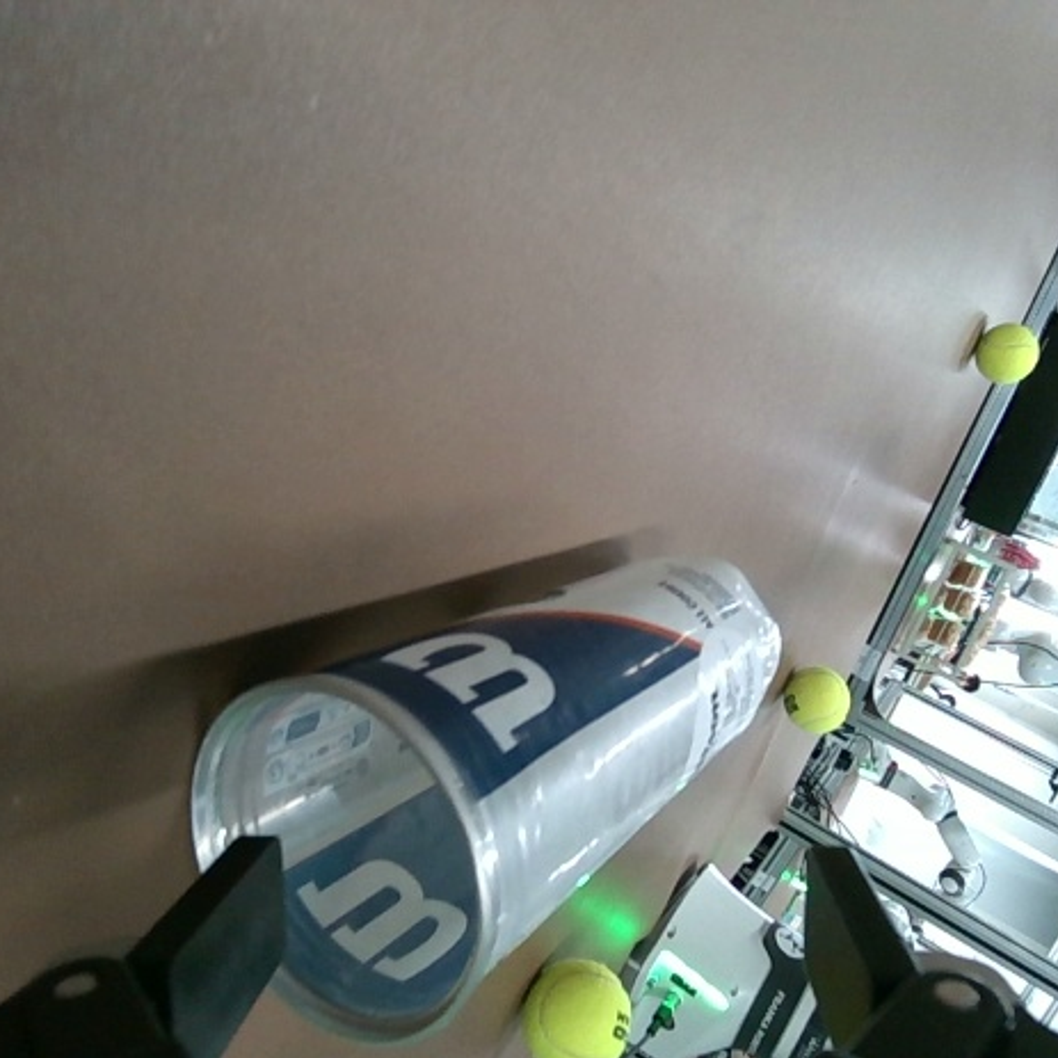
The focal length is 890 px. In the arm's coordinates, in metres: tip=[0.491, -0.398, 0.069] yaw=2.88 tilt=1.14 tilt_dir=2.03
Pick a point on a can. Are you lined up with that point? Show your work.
Can: pixel (444, 778)
Spot straight below the gripper: (498, 860)
Error right in the image ~ 0.002 m
Error up in the image ~ 0.015 m
Image right, in the arm's axes = (cos(yaw), sin(yaw)) = (cos(2.88), sin(2.88)) = (-0.966, 0.259)
Image up, in the arm's axes = (-sin(yaw), cos(yaw)) = (-0.259, -0.966)
Move = error right * image right + error up * image up = 0.002 * (-0.966, 0.259) + 0.015 * (-0.259, -0.966) = (-0.006, -0.014) m
Goal = tip + move = (0.491, -0.398) + (-0.006, -0.014) = (0.485, -0.412) m
Length of the move = sqrt((-0.006)**2 + (-0.014)**2) = 0.015 m
Lined up (within 0.02 m)? 0.015 < 0.02, so yes
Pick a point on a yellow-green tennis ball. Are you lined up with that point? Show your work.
Yellow-green tennis ball: pixel (576, 1011)
Spot straight below the gripper: (498, 860)
Error right in the image ~ 0.064 m
Error up in the image ~ -0.399 m
Image right, in the arm's axes = (cos(yaw), sin(yaw)) = (cos(2.88), sin(2.88)) = (-0.966, 0.259)
Image up, in the arm's axes = (-sin(yaw), cos(yaw)) = (-0.259, -0.966)
Move = error right * image right + error up * image up = 0.064 * (-0.966, 0.259) + (-0.399) * (-0.259, -0.966) = (0.042, 0.402) m
Goal = tip + move = (0.491, -0.398) + (0.042, 0.402) = (0.533, 0.004) m
Length of the move = sqrt(0.042**2 + 0.402**2) = 0.404 m
Lined up (within 0.02 m)? 0.404 >= 0.02, so no
